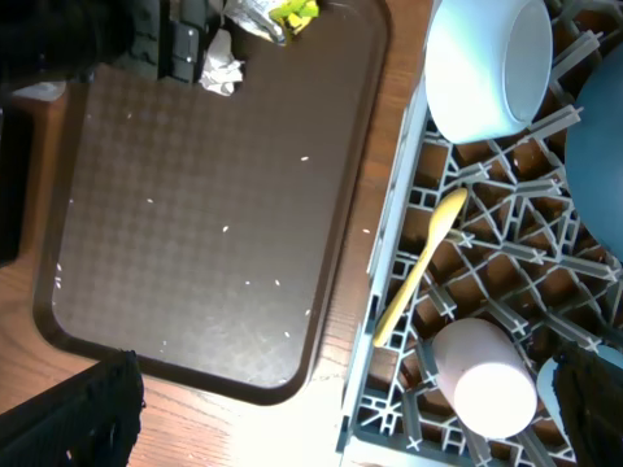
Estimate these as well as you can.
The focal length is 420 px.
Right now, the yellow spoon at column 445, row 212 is 11.3 inches from the gripper tips.
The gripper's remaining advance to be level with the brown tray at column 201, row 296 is 11.2 inches.
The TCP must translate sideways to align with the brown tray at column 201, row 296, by 5.5 inches to the left.
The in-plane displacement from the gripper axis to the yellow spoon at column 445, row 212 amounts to 3.5 inches to the right and 2.5 inches down.
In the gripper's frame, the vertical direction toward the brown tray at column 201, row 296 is down.
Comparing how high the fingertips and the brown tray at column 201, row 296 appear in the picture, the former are lower.
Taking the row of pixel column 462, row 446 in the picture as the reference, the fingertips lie above it.
